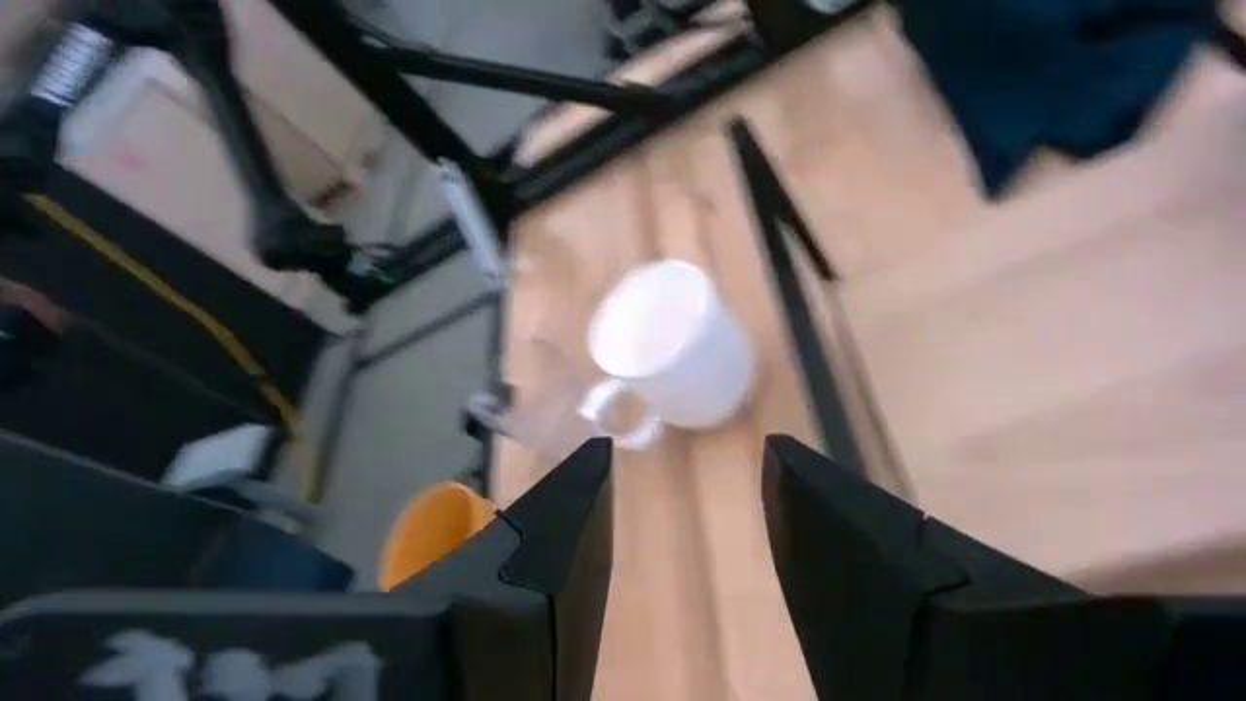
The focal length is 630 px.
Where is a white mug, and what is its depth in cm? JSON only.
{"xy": [668, 339], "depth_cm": 37.3}
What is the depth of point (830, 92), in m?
0.555
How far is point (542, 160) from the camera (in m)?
0.748
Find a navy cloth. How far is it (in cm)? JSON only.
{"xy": [1054, 69], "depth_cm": 40.9}
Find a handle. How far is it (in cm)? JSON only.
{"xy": [643, 437], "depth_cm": 43.6}
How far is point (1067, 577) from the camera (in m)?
0.247
